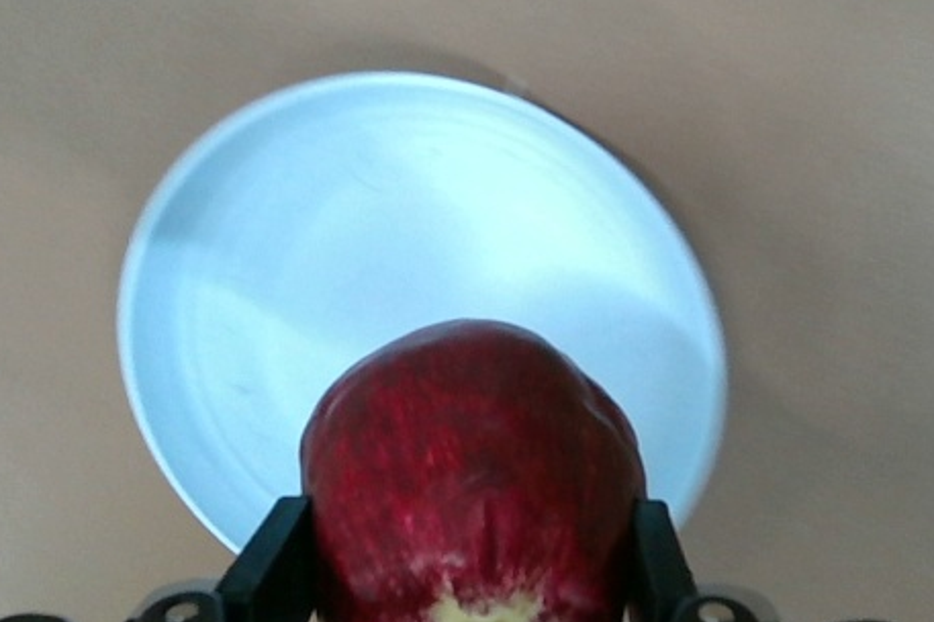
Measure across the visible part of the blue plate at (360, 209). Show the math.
Actual size ≈ 19.4 cm
Edges: (119, 322), (705, 285)
Apparent size = √((705 - 119)² + (322 - 285)²) = 587 px
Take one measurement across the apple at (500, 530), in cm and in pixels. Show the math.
Actual size ≈ 5.5 cm
Edges: (319, 551), (630, 515)
Apparent size = √((630 - 319)² + (551 - 515)²) = 313 px
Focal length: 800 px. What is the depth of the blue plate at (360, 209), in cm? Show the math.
Depth = focal length · actual size / apparent size = 800 · 19.4 / 587 = 26.4 cm
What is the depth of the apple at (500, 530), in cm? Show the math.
Depth = focal length · actual size / apparent size = 800 · 5.5 / 313 = 14.1 cm
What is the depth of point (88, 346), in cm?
30.2
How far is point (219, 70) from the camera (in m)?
0.262
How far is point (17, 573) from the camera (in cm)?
34.3
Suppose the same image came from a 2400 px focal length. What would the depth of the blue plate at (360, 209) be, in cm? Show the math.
Depth = focal length · actual size / apparent size = 2400 · 19.4 / 587 = 79.3 cm
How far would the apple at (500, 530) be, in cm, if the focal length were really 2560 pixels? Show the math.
Depth = focal length · actual size / apparent size = 2560 · 5.5 / 313 = 45.0 cm
